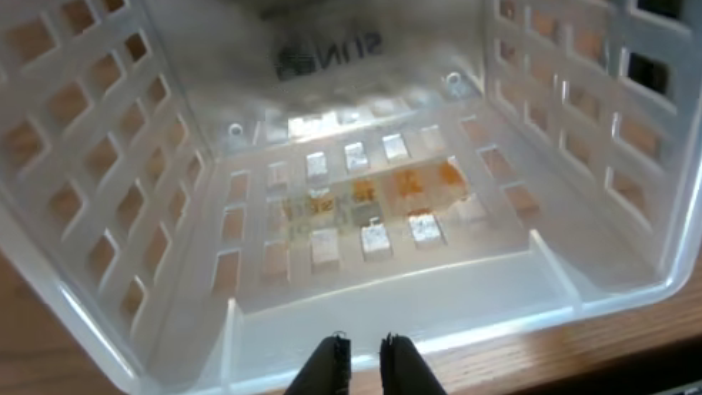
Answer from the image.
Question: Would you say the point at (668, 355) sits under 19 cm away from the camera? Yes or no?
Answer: No

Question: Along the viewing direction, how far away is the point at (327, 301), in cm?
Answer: 10.5 cm

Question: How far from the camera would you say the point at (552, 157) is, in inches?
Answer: 4.7 in

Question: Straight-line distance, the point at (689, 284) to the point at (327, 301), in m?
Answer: 0.221 m

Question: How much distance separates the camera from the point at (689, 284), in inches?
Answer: 9.2 in

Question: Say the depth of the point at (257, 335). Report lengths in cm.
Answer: 10.1 cm

